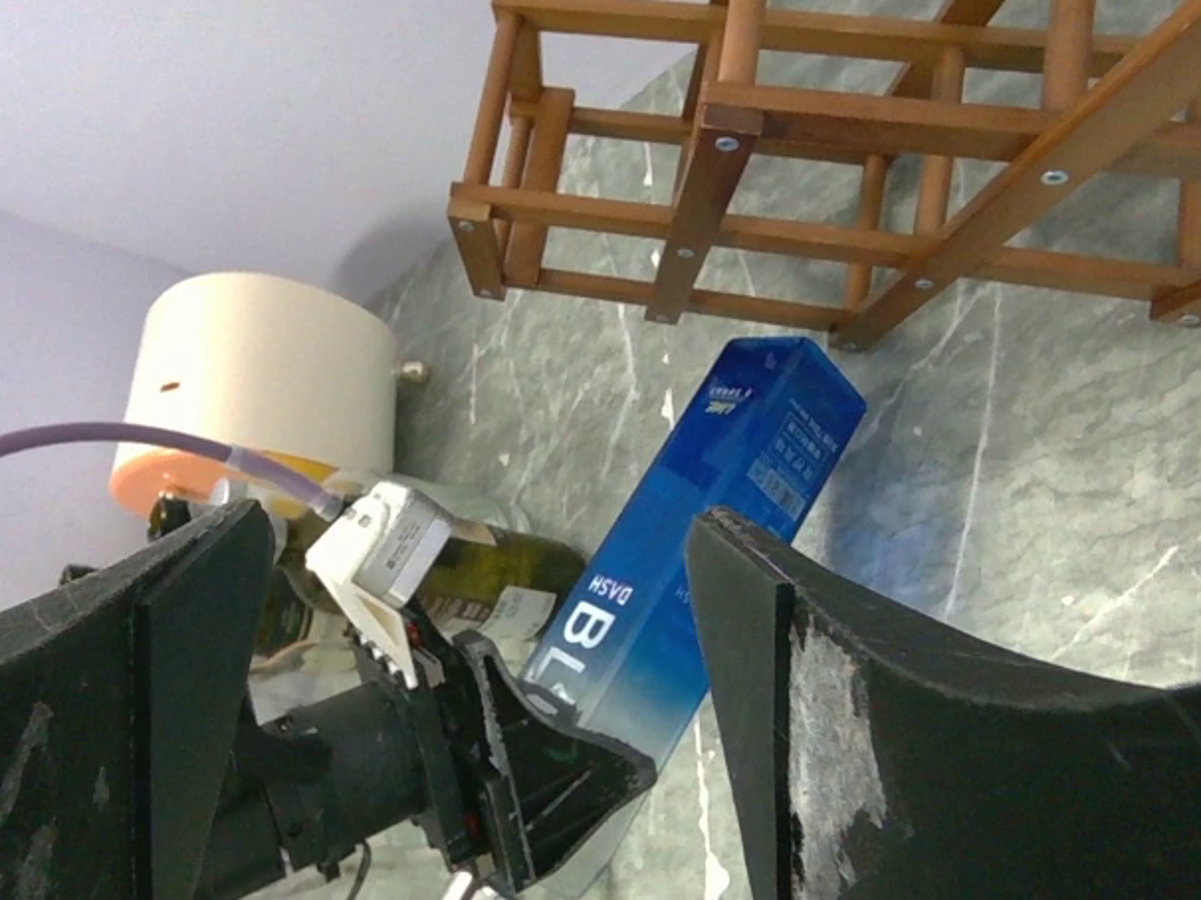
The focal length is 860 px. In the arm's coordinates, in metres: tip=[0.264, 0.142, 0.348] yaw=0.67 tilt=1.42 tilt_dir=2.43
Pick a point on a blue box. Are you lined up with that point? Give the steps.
Blue box: pixel (750, 454)
Spot straight below the gripper: (1151, 703)
Gap right in the picture ~ -0.096 m
Gap up in the picture ~ 0.111 m
Picture right, in the arm's axes = (cos(yaw), sin(yaw)) = (cos(0.67), sin(0.67)) = (0.784, 0.621)
Picture up, in the arm's axes = (-sin(yaw), cos(yaw)) = (-0.621, 0.784)
Move = gap right * picture right + gap up * picture up = -0.096 * (0.784, 0.621) + 0.111 * (-0.621, 0.784) = (-0.144, 0.027) m
Target = tip + move = (0.264, 0.142) + (-0.144, 0.027) = (0.120, 0.169) m
Length of the move = sqrt((-0.144)**2 + 0.027**2) = 0.147 m
Lined up (within 0.02 m)? 0.147 >= 0.02, so no
